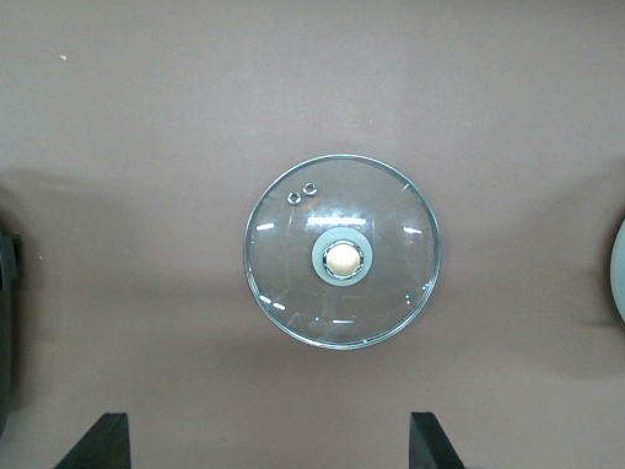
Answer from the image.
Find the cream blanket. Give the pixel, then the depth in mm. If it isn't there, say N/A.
N/A
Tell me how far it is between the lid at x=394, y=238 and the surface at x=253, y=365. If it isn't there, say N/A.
approx 237 millimetres
